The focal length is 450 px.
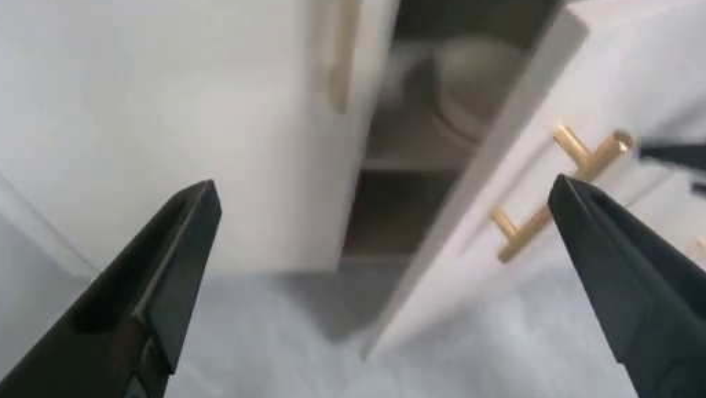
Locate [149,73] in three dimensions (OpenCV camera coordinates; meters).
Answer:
(-0.146, -0.089, 0.321)

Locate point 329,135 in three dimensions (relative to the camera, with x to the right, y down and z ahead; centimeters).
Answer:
(-2.2, -5.5, 39.8)

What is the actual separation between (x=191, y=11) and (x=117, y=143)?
0.160m

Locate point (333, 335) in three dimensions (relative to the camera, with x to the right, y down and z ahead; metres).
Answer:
(-0.037, 0.243, 0.790)

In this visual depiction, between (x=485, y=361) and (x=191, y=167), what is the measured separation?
0.637 meters

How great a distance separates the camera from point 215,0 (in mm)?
276

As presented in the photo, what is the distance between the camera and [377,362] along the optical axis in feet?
2.558

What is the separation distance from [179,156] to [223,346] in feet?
1.510

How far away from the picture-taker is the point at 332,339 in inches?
30.95

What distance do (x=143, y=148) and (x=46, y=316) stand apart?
15.11 inches

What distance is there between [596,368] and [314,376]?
528 mm

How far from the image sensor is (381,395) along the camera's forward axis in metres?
0.752

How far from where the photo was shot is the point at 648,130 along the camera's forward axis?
1.368 feet

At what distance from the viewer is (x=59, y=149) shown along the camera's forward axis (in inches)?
15.02

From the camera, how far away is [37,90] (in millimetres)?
325

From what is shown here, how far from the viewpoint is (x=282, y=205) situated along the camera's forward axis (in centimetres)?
49.7

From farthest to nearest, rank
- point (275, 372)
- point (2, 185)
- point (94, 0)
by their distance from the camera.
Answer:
point (275, 372) > point (2, 185) > point (94, 0)

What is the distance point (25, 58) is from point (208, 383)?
0.582 metres

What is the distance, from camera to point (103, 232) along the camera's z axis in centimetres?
50.9

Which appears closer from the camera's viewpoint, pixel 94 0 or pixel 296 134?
pixel 94 0

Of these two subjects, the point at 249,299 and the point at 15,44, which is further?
the point at 249,299

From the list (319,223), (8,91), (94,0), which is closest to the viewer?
(94,0)

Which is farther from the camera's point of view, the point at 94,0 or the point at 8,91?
the point at 8,91
